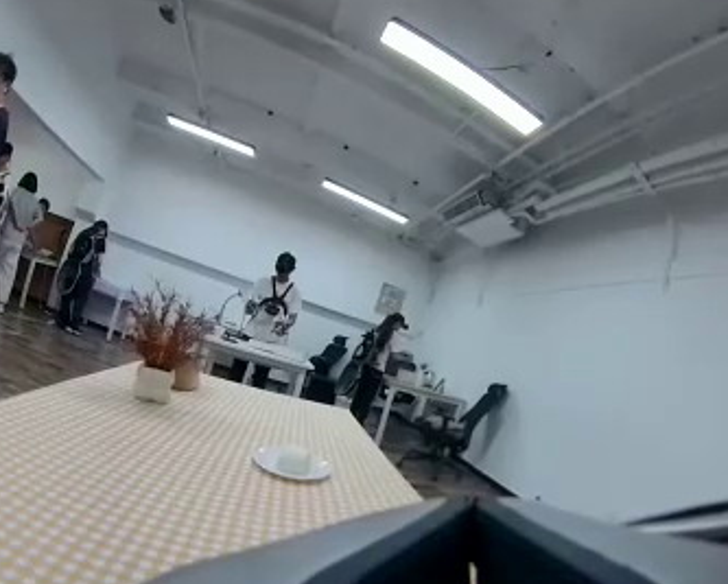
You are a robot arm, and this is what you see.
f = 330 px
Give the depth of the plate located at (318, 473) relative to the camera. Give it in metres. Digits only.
0.604
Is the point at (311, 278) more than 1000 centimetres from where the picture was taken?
no
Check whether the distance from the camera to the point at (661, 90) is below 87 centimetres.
no
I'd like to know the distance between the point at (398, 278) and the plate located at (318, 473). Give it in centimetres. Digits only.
541.8
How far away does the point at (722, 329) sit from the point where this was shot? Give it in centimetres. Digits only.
127.3
